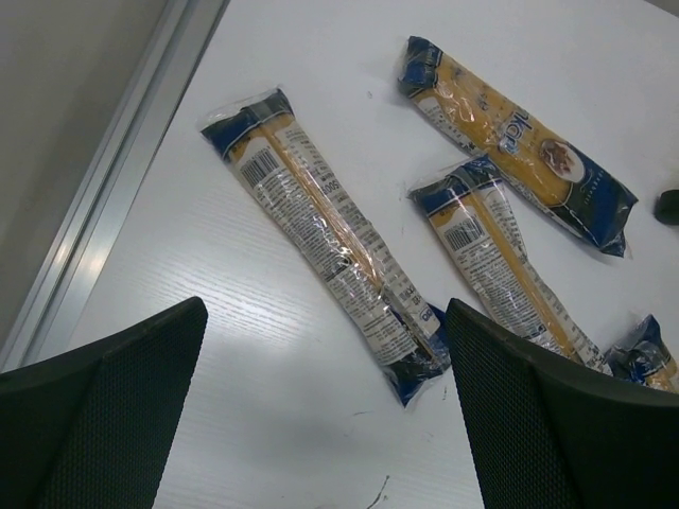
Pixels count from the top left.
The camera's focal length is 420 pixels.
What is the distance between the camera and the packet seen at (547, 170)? That's 0.393 m.
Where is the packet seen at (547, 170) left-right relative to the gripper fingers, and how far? My estimate is 0.202 m right.
